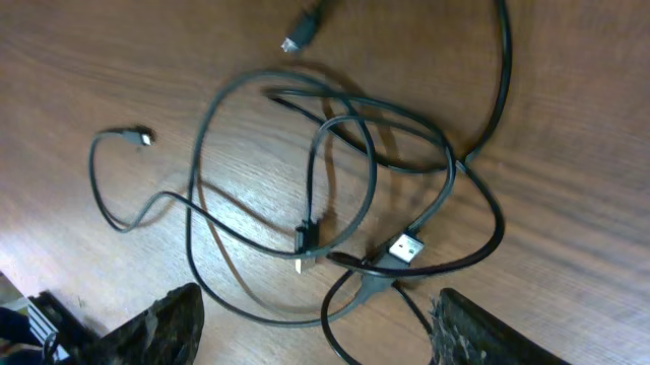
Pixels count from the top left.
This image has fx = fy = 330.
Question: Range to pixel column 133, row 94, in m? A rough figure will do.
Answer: ~0.27 meters.

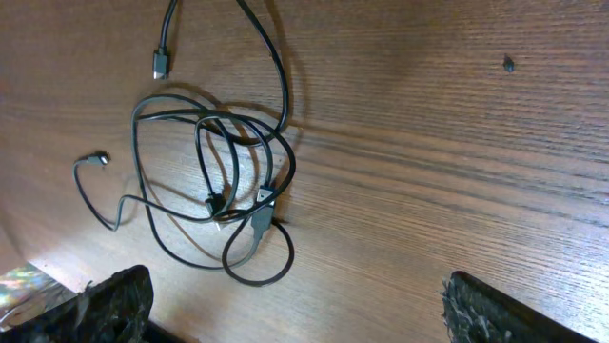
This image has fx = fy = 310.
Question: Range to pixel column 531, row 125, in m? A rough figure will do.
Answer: ~0.13 meters.

